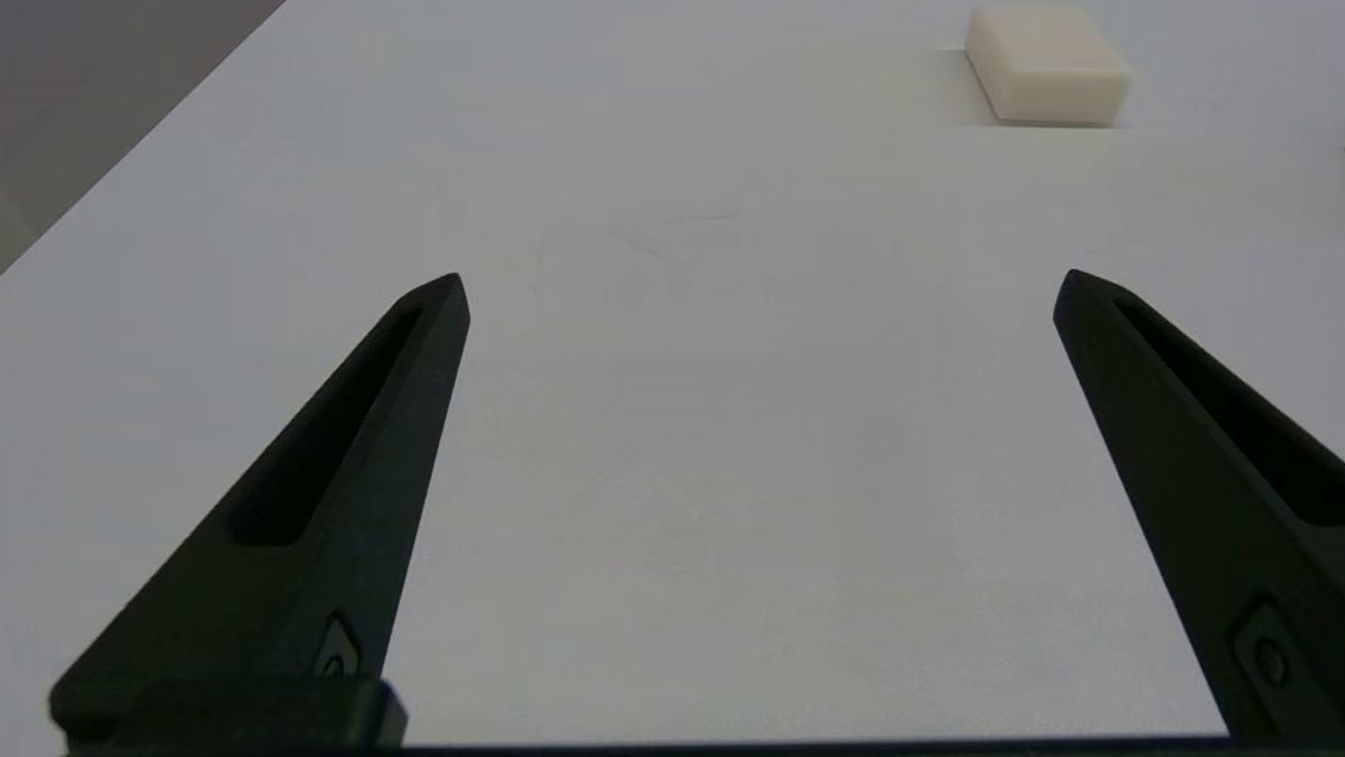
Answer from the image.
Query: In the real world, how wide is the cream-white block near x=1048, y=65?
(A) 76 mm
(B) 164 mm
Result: (A)
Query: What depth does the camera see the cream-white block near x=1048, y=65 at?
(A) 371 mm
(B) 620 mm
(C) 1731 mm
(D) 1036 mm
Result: (A)
